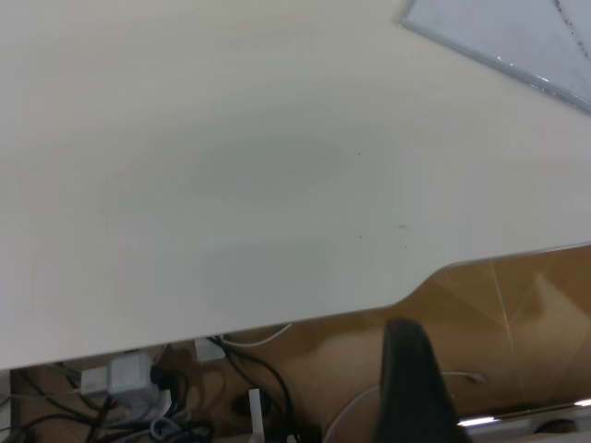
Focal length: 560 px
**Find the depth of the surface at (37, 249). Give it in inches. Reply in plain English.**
Relative to the camera, the surface at (37, 249) sits at a depth of 17.9 inches.

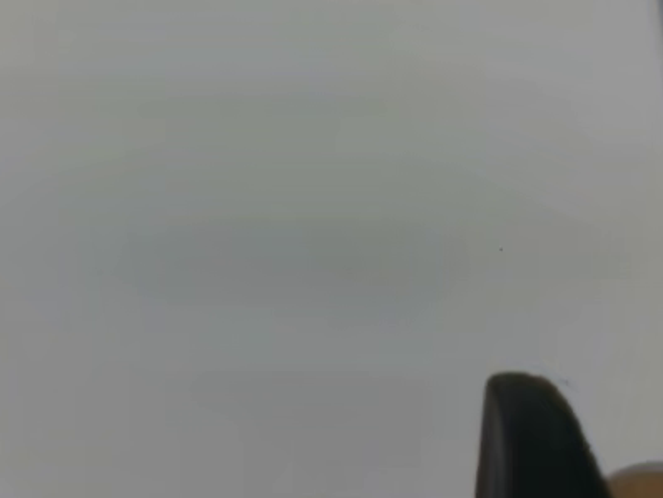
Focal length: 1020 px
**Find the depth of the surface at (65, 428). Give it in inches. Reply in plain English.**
Relative to the camera, the surface at (65, 428) sits at a depth of 18.5 inches.

